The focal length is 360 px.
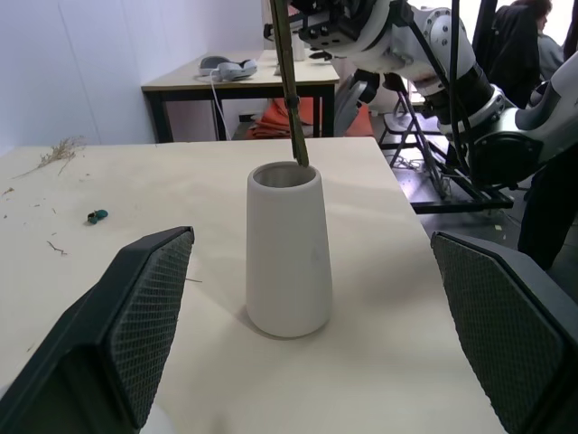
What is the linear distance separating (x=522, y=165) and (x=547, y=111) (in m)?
0.054

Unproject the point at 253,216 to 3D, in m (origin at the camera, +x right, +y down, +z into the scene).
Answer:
(-0.026, -0.001, 0.258)

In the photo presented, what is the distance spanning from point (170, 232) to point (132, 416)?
0.141ft

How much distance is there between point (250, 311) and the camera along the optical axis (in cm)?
29.6

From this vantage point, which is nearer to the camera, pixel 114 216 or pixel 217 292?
pixel 217 292

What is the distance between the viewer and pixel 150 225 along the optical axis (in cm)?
45.7

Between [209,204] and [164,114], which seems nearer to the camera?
[209,204]

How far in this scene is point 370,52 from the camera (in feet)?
0.996

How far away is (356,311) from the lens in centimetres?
31.1

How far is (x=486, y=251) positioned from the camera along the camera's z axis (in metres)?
0.080

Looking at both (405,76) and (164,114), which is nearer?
(405,76)

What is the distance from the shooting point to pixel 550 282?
0.068m

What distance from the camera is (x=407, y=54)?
31.0cm

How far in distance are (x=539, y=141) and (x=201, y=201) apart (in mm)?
407

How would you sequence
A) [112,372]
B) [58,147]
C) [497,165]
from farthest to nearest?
[58,147], [497,165], [112,372]

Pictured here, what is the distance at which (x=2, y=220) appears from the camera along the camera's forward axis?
486mm

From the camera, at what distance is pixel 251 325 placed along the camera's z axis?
0.302 metres

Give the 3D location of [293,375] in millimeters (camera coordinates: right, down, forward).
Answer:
(3, 115, 259)

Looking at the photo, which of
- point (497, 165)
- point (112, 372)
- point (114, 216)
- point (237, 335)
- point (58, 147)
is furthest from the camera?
point (58, 147)

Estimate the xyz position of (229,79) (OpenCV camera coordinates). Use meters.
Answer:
(-0.207, -0.490, 1.242)

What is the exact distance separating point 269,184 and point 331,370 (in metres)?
0.147

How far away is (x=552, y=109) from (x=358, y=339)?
0.907ft
